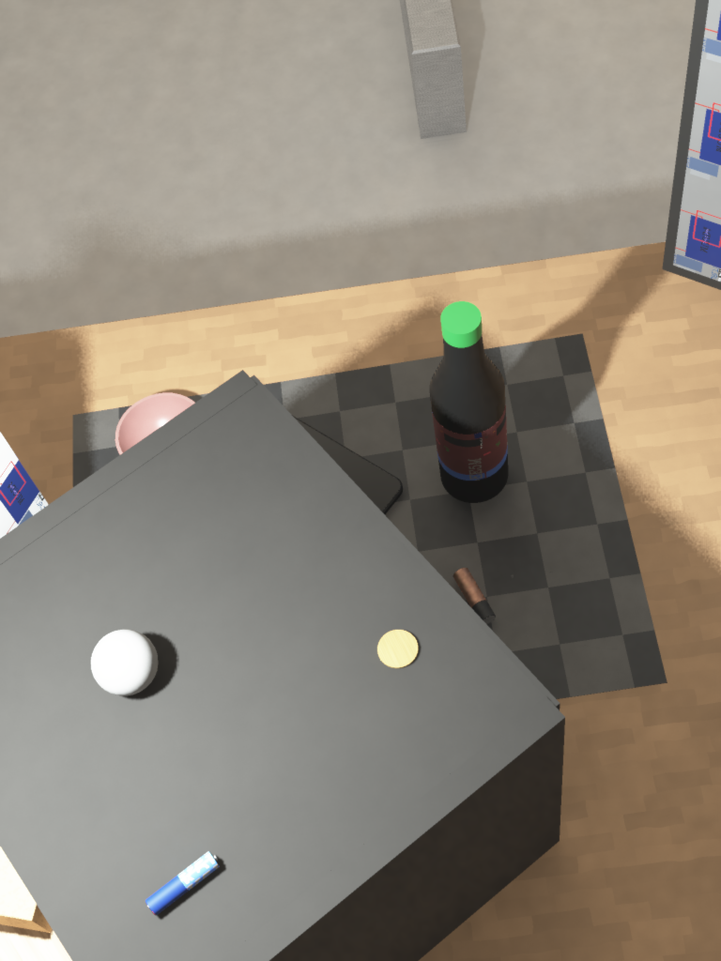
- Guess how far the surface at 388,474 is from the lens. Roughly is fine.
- roughly 119 centimetres
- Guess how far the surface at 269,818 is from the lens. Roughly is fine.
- roughly 77 centimetres
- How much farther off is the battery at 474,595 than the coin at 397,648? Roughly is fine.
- roughly 30 centimetres
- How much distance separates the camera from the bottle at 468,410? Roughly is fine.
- roughly 105 centimetres
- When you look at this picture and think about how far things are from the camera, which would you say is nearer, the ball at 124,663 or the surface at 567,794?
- the ball at 124,663
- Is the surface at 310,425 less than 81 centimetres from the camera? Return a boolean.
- false
